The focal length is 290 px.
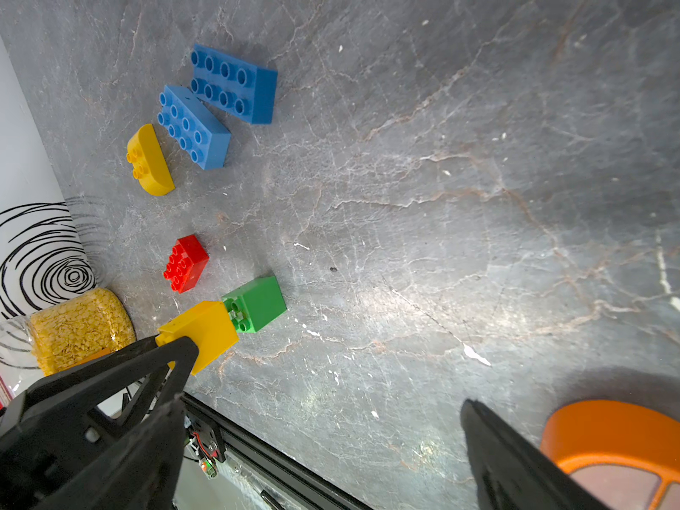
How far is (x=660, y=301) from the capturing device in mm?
126

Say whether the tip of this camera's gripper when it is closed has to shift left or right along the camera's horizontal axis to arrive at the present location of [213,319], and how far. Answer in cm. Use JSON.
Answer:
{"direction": "left", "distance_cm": 8.5}

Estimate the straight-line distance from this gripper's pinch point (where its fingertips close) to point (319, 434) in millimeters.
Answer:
225

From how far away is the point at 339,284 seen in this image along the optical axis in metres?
0.214

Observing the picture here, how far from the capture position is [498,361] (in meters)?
0.169

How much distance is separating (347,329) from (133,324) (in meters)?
0.481

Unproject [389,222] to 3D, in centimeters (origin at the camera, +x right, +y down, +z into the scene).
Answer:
(3.0, -1.9, 17.7)

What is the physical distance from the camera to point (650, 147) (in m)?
0.114

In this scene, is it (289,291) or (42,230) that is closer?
(289,291)

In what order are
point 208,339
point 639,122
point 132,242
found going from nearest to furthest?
point 639,122
point 208,339
point 132,242

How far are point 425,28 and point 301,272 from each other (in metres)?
0.164

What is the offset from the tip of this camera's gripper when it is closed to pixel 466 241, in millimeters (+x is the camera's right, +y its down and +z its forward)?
(72, -57, 63)

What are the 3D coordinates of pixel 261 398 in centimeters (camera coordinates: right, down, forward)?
(-9.3, 15.6, 32.9)

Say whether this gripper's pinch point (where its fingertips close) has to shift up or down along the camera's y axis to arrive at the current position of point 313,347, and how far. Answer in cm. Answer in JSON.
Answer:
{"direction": "down", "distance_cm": 2.6}

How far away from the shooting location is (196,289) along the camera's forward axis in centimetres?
33.6

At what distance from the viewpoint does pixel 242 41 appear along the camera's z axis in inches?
7.61

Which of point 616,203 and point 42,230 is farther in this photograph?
point 42,230

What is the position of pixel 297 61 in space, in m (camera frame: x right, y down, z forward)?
(-0.027, -0.112, 0.176)

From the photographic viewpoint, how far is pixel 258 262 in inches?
10.11

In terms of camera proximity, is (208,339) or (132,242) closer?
(208,339)

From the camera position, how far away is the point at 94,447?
0.134 meters

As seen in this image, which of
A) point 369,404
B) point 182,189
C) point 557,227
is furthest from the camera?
point 182,189

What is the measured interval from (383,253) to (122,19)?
1.041 ft

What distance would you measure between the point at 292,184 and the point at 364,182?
6.0cm

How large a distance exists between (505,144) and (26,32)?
2.047 feet

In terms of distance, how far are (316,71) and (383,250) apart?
0.110 meters

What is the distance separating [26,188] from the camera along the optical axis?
1.632 ft
